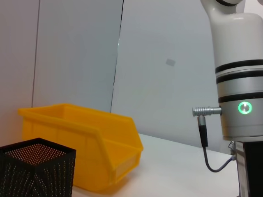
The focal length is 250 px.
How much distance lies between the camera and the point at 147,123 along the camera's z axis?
0.912 metres

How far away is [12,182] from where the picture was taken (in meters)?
0.295

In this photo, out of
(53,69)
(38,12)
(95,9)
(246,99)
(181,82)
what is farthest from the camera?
(181,82)

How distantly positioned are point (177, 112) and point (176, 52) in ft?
0.668

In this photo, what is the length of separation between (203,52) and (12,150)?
67.1cm

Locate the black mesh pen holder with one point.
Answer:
(35, 168)

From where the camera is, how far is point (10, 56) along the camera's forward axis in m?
0.496

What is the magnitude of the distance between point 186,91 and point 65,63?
1.372ft

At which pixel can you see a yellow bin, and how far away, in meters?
[82,140], 0.439 meters

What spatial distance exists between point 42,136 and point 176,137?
0.525 metres

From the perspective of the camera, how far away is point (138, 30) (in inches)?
35.01

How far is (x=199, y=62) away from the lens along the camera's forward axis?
83.3 cm

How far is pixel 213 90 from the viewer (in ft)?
2.714

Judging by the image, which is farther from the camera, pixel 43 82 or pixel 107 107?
pixel 107 107

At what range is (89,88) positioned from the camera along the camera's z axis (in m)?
0.786

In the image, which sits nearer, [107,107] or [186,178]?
[186,178]

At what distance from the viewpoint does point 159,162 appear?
2.109 ft

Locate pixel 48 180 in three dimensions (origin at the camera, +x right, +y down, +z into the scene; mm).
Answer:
(-96, 96, 300)

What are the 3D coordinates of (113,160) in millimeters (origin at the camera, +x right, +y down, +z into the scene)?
(-34, 134, 547)
